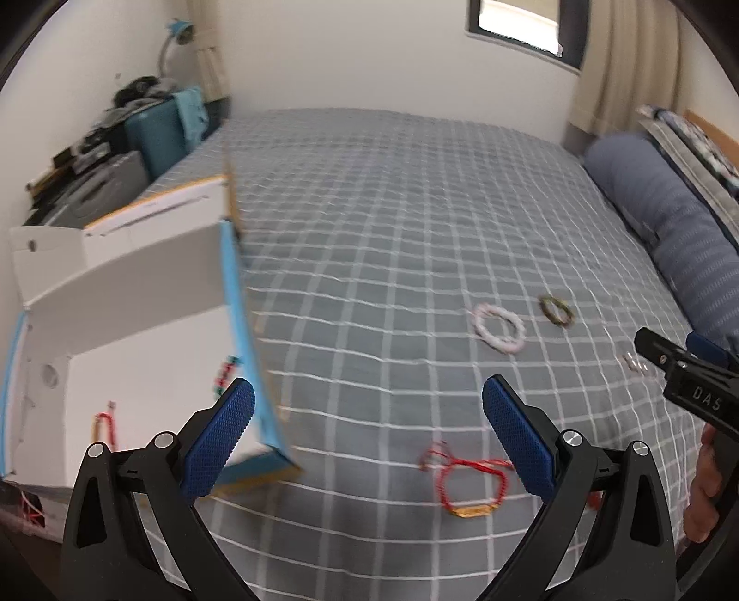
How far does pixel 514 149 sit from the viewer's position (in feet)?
2.552

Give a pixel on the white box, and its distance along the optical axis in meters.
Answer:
[139, 370], 0.255 meters

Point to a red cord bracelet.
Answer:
(105,428)

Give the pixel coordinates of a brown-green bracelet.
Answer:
(557, 311)

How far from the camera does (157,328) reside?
0.298 metres

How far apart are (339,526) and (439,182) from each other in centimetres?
66.8

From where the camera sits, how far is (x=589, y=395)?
254 mm

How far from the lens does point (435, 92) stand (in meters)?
0.831

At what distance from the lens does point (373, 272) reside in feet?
1.265

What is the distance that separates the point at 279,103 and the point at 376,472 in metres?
1.257

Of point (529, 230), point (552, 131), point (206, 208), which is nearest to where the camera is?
point (206, 208)

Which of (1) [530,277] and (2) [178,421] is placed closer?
(2) [178,421]

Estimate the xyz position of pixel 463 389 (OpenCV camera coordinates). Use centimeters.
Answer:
(9.7, 8.7, 26.7)

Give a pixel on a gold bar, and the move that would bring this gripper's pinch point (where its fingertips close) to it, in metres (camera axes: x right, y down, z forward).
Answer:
(473, 511), offset (0.093, 0.146, 0.056)

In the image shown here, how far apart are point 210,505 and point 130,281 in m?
0.250

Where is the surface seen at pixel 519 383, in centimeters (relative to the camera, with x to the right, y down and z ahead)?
(16.6, 8.7, 27.0)

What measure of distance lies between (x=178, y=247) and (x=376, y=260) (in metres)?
0.264

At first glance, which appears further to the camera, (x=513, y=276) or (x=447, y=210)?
(x=447, y=210)

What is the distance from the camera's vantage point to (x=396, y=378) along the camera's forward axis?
0.907ft

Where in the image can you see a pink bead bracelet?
[499, 326]

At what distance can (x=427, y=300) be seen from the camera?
354 millimetres

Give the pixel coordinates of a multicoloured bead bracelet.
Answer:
(225, 375)

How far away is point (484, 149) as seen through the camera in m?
0.763
